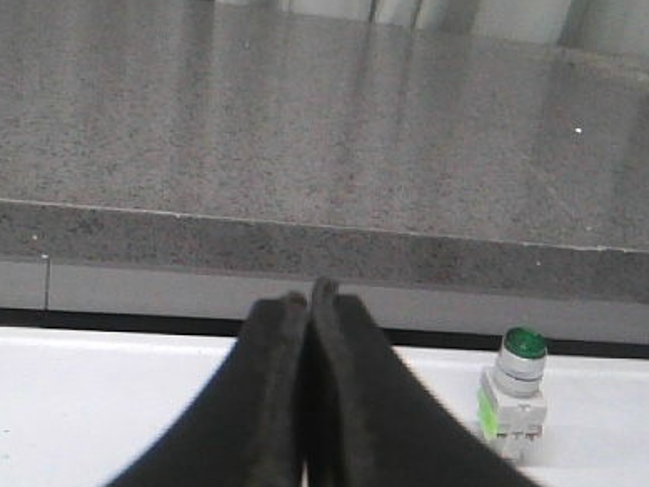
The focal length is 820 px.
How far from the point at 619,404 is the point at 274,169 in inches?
11.53

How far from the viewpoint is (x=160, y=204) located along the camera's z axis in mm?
530

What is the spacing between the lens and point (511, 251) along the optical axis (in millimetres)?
566

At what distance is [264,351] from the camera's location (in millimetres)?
105

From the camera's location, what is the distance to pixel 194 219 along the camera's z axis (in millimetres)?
523

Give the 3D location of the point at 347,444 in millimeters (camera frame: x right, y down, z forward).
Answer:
(2, 19, 81)

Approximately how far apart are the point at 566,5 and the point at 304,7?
0.39 meters

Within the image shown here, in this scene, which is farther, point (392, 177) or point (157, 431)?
point (392, 177)

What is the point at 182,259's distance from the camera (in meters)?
0.54

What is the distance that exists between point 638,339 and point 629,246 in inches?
3.57

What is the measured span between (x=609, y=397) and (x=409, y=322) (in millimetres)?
146

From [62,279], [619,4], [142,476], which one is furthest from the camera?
[619,4]

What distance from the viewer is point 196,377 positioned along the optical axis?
53.6 cm

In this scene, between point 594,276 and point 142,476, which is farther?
point 594,276

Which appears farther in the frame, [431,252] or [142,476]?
[431,252]

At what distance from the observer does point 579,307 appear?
615mm

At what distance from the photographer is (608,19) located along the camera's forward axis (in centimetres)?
125.0

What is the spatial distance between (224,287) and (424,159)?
8.47 inches

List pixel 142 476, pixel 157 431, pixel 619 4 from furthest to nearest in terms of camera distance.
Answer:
pixel 619 4 → pixel 157 431 → pixel 142 476

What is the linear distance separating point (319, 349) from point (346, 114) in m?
0.66

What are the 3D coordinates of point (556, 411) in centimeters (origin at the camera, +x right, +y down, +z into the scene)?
(15.5, 11.1, 56.9)

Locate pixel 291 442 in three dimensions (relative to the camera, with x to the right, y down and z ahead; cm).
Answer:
(-0.4, 2.1, 8.8)

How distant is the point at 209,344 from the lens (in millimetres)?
569
